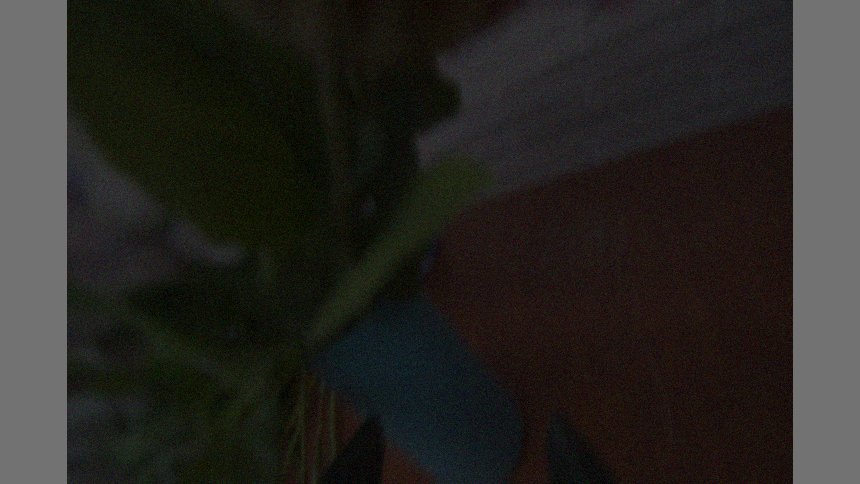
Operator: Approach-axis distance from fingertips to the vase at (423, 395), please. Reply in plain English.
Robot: 0.070m forward.
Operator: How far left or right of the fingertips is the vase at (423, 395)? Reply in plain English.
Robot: It's 0.023m to the left.
